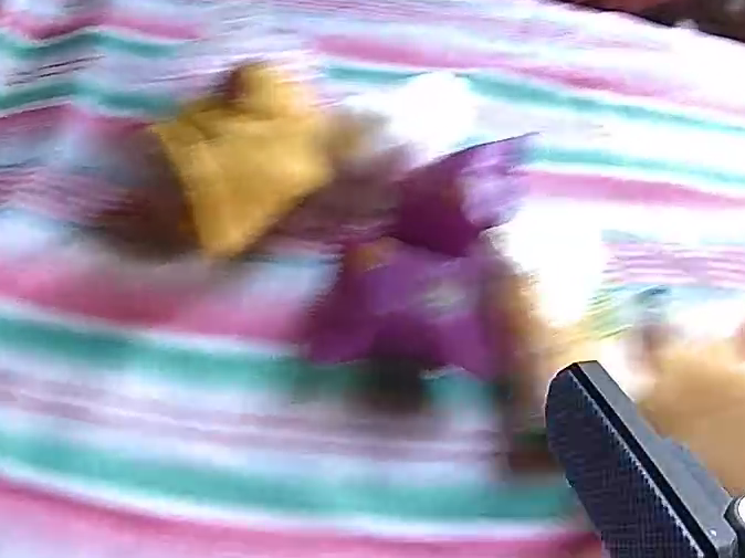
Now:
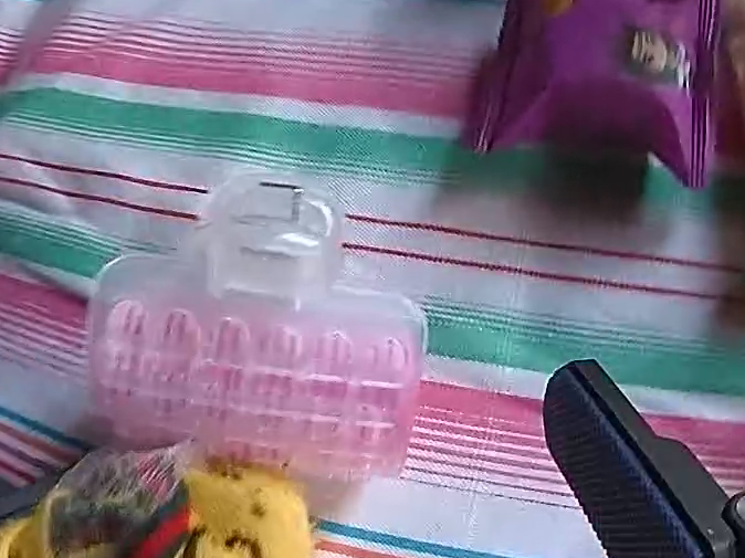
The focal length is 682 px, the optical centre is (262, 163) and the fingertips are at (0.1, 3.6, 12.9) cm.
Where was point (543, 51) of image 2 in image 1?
[366, 293]
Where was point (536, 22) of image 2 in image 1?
[360, 274]
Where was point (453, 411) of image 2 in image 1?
[308, 547]
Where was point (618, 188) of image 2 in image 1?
[414, 391]
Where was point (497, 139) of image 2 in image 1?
[332, 356]
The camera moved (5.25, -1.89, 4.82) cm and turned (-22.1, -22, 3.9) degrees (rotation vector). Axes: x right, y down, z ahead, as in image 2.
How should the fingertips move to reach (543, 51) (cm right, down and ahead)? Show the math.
Same point in image 1: (366, 293)
Lens distortion: too large to triangulate
Estimated depth: about 15.5 cm
Right of the camera: about 6.9 cm
Down from the camera: about -2.8 cm
Offset = (right, down, depth) - fingertips = (6.9, -2.8, 15.5) - (0.1, 3.6, 12.9) = (6.8, -6.4, 2.6) cm
Between the fingers? no
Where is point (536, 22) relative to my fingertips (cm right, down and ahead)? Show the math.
Same point in image 1: (360, 274)
Lens distortion: too large to triangulate
Estimated depth: about 16.1 cm
Right of the camera: about 7.0 cm
Down from the camera: about -3.6 cm
Offset = (right, down, depth) - fingertips = (7.0, -3.6, 16.1) - (0.1, 3.6, 12.9) = (6.9, -7.2, 3.2) cm
Between the fingers? no
